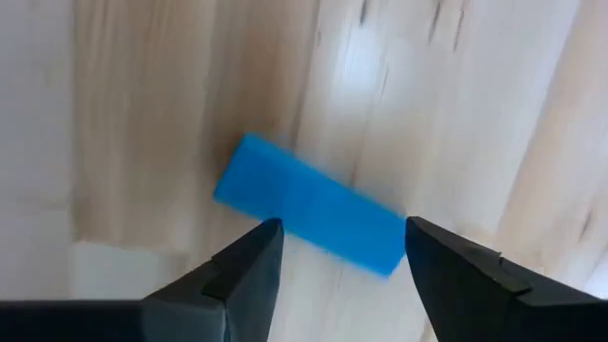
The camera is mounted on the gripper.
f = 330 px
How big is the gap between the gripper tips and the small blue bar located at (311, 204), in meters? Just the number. 0.020
